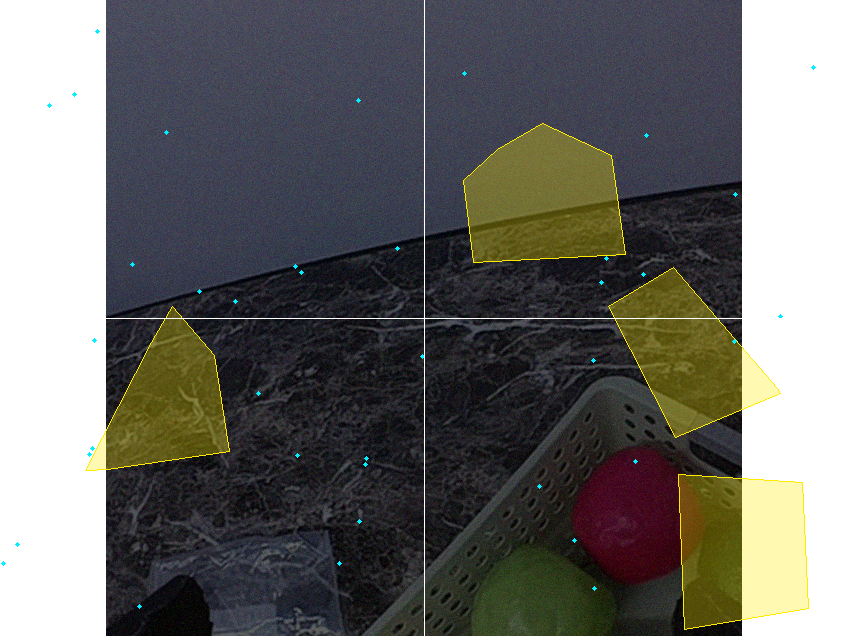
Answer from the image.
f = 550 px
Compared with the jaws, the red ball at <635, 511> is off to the right.
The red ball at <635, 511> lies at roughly twenty-six centimetres from the camera.
